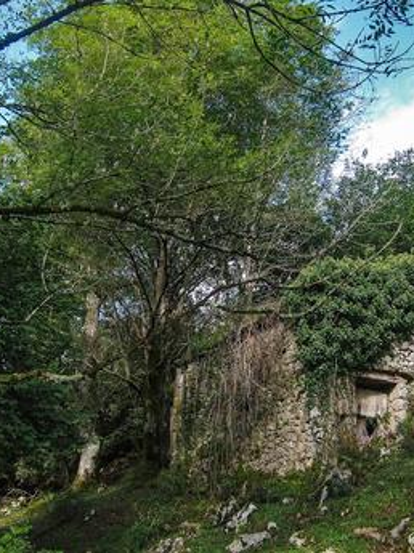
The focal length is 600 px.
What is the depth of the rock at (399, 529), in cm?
723.8
